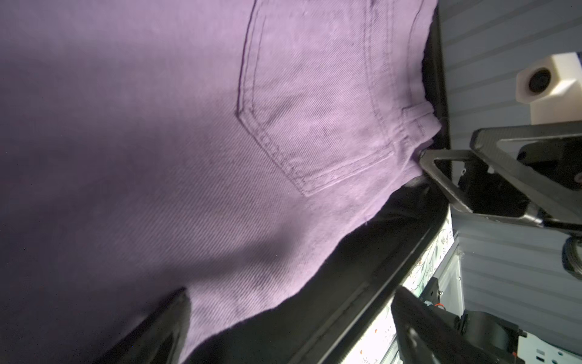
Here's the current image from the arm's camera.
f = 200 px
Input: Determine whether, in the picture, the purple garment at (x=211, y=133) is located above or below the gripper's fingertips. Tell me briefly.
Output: In the picture, the purple garment at (x=211, y=133) is above the gripper's fingertips.
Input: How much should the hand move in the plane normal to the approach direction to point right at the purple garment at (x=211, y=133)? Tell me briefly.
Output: Shift 3.9 cm left and 6.3 cm up.
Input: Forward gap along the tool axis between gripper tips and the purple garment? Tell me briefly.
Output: Still 4.0 cm.
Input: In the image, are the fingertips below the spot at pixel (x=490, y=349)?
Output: No.
